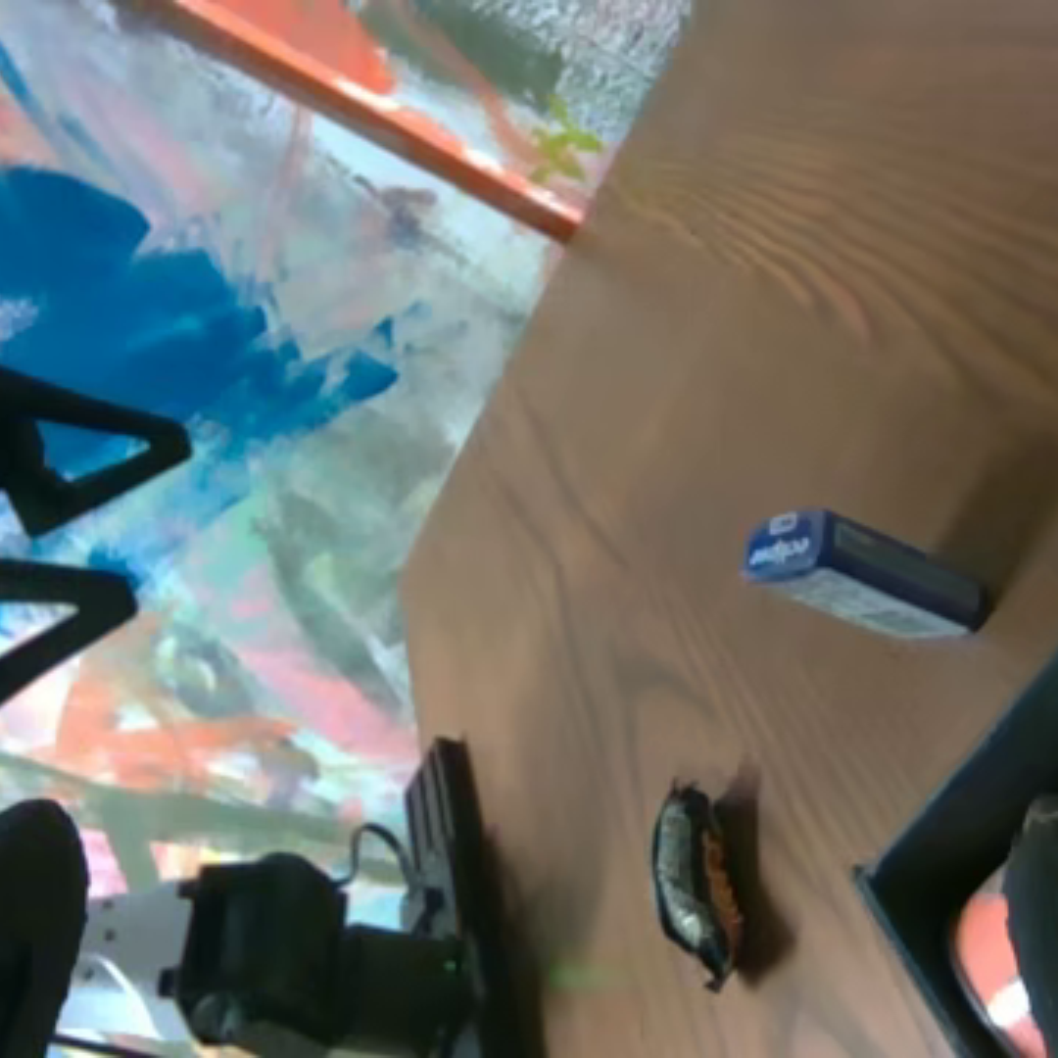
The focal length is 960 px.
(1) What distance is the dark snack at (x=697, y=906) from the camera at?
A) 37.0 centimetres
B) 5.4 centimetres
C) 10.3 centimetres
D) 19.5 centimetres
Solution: A
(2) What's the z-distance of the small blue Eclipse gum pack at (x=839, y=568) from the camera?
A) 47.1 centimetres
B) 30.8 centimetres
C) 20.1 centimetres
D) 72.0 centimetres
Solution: B
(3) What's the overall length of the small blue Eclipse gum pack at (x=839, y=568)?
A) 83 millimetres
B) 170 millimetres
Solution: A
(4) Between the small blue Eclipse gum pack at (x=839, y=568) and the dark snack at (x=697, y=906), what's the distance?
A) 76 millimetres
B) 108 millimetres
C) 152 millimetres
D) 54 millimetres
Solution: C
